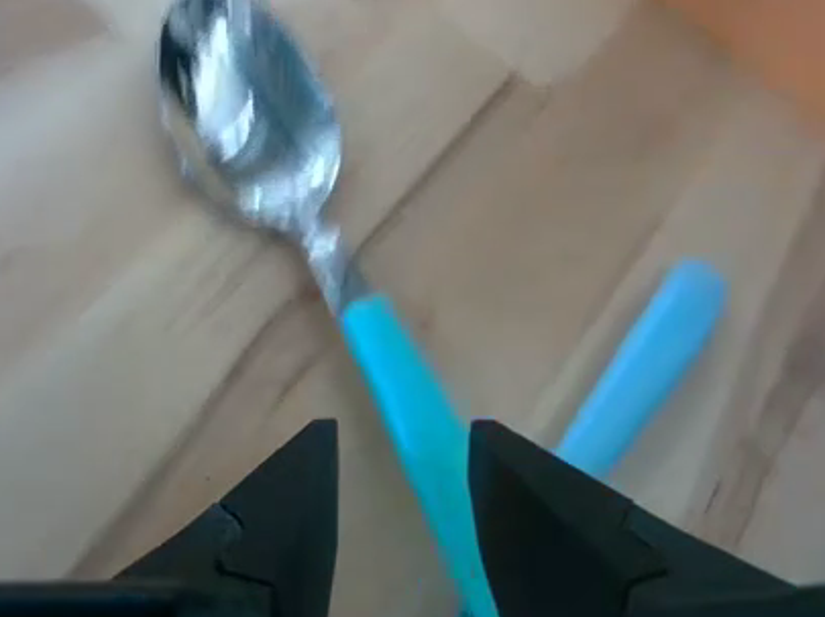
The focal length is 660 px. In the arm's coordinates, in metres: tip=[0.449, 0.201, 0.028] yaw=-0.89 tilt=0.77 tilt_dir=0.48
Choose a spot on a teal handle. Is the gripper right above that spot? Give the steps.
Teal handle: at (406, 394)
Where the gripper would land: (368, 480)
Error right in the image ≈ 0.007 m
Error up in the image ≈ 0.017 m
Image right, in the arm's axes = (cos(yaw), sin(yaw)) = (cos(-0.89), sin(-0.89)) = (0.629, -0.777)
Image up, in the arm's axes = (-sin(yaw), cos(yaw)) = (0.777, 0.629)
Move = error right × image right + error up × image up = 0.007 × (0.629, -0.777) + 0.017 × (0.777, 0.629) = (0.018, 0.005) m
New position = tip + move = (0.449, 0.201) + (0.018, 0.005) = (0.467, 0.206) m
Length of the move = √(0.018² + 0.005²) = 0.019 m
Lined up (within 0.02 m)? 0.019 < 0.02, so yes
